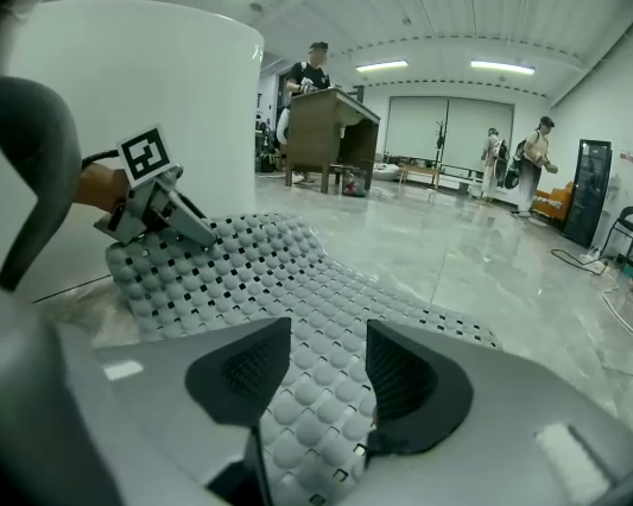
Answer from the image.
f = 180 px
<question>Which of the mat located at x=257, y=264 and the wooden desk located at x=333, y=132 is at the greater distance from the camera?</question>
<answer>the wooden desk</answer>
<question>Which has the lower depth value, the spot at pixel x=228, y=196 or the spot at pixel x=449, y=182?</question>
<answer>the spot at pixel x=228, y=196</answer>
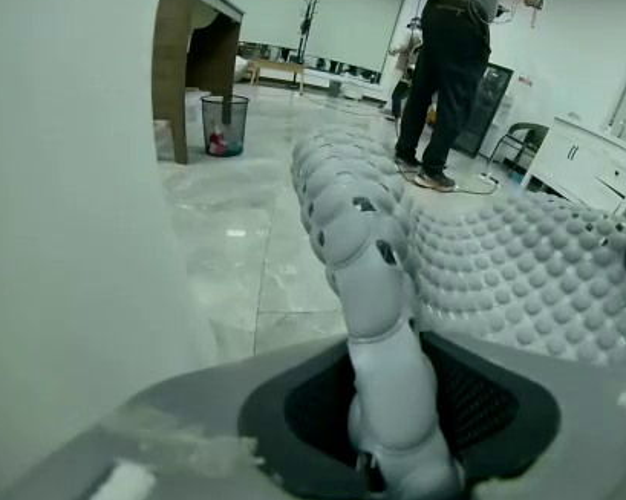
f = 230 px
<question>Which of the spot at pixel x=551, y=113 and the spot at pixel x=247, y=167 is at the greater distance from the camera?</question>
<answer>the spot at pixel x=551, y=113</answer>
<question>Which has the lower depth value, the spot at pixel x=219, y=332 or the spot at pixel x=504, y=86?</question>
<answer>the spot at pixel x=219, y=332</answer>
